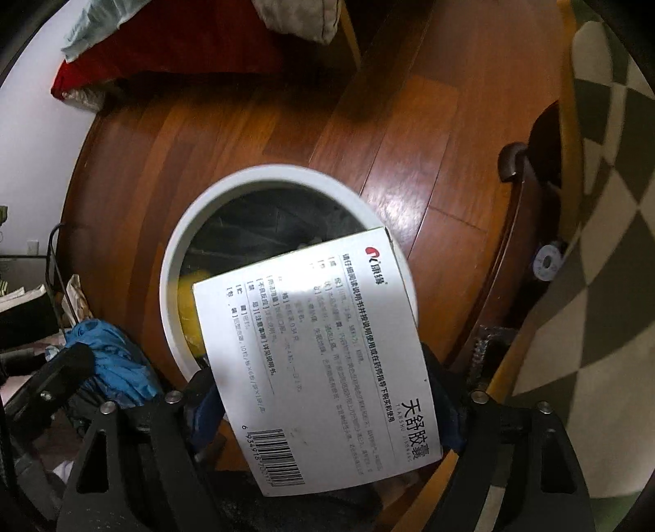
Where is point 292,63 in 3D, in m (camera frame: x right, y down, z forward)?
(-0.071, -0.456, 0.389)

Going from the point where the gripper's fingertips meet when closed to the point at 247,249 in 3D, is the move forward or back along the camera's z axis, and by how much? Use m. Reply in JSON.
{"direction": "forward", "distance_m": 0.165}

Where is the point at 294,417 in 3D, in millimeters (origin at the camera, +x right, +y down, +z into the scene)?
(-9, 43, 69)

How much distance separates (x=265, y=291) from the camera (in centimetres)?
7.6

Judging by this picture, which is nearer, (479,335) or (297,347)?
(297,347)

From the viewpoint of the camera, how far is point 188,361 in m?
0.219

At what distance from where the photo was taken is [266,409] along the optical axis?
7.0 cm

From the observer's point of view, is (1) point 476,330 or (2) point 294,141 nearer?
(1) point 476,330

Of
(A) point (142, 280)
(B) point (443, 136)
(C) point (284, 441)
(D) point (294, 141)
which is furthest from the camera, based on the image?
(A) point (142, 280)

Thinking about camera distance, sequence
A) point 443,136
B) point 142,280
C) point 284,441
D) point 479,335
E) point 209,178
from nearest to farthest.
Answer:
point 284,441 → point 479,335 → point 443,136 → point 209,178 → point 142,280

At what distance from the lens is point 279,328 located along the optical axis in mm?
74

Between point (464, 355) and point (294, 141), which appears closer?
point (464, 355)

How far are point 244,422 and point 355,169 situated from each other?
438 mm

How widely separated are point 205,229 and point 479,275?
0.407 meters

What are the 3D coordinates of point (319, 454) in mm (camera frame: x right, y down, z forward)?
(-2, 57, 67)

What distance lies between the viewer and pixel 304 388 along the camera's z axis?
70 mm

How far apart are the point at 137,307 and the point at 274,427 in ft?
2.519

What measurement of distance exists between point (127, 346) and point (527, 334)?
0.862 m

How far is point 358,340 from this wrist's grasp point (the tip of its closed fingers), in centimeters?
6.1

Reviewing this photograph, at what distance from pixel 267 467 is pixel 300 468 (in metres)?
0.011

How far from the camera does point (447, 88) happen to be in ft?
1.197

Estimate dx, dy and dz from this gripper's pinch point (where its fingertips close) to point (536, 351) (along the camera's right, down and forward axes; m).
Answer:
(0.169, 0.022, 0.014)

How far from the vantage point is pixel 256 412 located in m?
0.069

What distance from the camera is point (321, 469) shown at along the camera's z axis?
66 millimetres

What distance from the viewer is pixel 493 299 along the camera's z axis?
308 millimetres

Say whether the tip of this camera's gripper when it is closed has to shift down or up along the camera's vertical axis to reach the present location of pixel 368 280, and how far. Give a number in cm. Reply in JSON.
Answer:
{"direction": "up", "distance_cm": 3.6}

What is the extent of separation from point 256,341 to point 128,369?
0.676 meters
